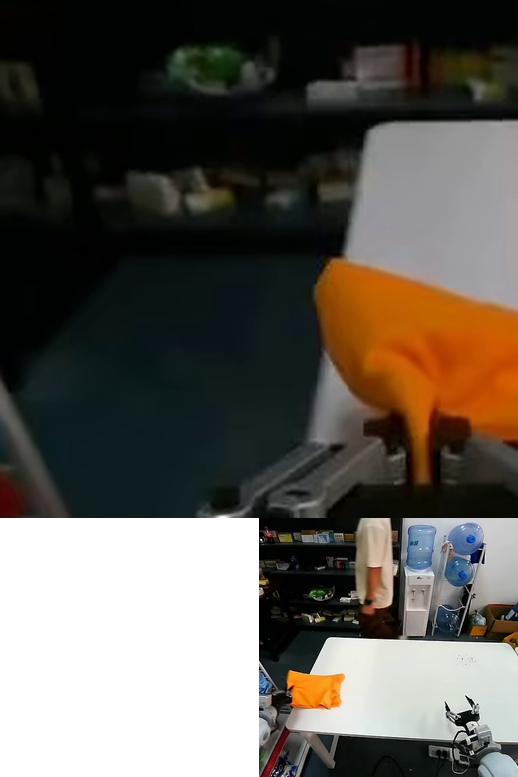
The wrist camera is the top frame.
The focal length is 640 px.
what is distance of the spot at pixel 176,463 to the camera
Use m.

Looks like 1.33 m.

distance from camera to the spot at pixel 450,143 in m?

I'd say 0.57 m.

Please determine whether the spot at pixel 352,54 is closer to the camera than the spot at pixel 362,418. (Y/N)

N

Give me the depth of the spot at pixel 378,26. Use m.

That's 1.77 m.

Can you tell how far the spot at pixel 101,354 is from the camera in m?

Depth: 1.67 m.

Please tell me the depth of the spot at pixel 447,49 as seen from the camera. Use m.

It's roughly 1.74 m from the lens.

